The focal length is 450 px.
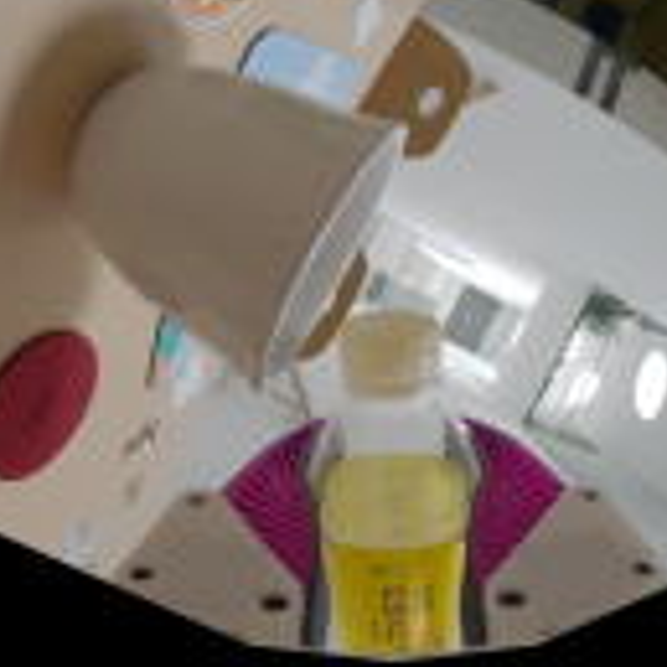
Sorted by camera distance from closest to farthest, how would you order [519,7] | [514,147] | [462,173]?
[519,7]
[514,147]
[462,173]

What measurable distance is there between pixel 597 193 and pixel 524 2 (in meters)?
1.970

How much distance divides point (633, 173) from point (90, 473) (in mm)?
4146

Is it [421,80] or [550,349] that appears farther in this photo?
[550,349]

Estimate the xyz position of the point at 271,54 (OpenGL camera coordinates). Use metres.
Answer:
(-0.038, 0.148, -0.211)

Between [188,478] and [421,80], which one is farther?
[188,478]

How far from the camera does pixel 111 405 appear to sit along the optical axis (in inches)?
10.41

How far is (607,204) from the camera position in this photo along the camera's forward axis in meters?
3.731

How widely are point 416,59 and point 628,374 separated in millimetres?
7478

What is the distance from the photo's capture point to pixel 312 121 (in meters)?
0.108

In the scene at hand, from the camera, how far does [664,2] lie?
3.945 metres

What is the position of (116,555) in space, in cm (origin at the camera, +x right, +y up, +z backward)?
(-24.6, -25.7, -41.0)

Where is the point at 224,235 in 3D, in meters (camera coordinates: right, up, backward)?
(-0.027, 0.023, -0.106)

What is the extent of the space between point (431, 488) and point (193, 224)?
91mm

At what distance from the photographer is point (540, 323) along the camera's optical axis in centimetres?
625.3

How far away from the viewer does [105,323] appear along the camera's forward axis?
214 mm

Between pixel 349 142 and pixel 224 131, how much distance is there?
3.3 cm

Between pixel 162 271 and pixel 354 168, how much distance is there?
59 mm

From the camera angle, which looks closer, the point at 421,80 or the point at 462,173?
the point at 421,80

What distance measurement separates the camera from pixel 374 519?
0.114 meters

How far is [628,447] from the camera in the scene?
6.136 meters

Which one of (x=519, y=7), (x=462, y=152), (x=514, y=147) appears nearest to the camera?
(x=519, y=7)

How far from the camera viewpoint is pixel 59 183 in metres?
0.131
